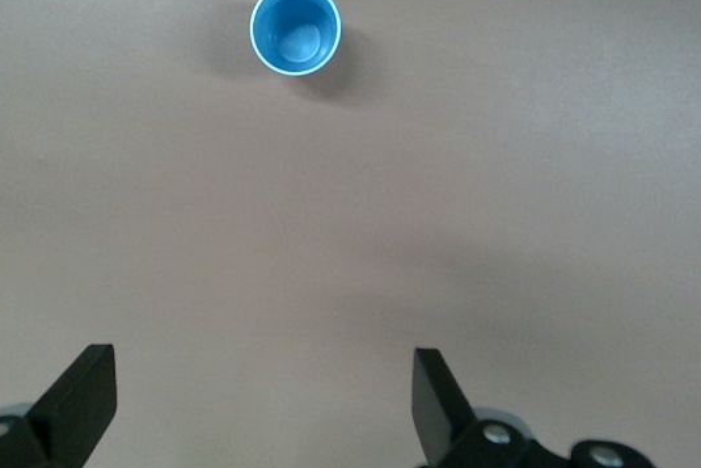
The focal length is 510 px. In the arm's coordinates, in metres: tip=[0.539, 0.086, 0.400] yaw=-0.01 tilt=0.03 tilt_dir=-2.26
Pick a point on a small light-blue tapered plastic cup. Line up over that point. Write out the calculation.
Small light-blue tapered plastic cup: pixel (294, 24)
Where the gripper would land: (296, 175)
Gap right in the image ≈ -0.001 m
Gap up in the image ≈ 0.162 m
Image right, in the arm's axes = (cos(yaw), sin(yaw)) = (cos(-0.01), sin(-0.01)) = (1.000, -0.010)
Image up, in the arm's axes = (-sin(yaw), cos(yaw)) = (0.010, 1.000)
Move = gap right × image right + gap up × image up = -0.001 × (1.000, -0.010) + 0.162 × (0.010, 1.000) = (0.001, 0.162) m
Target = tip + move = (0.539, 0.086) + (0.001, 0.162) = (0.540, 0.248) m
Length of the move = √(0.001² + 0.162²) = 0.162 m
Lined up before the move (within 0.02 m)? 0.162 ≥ 0.02, so no
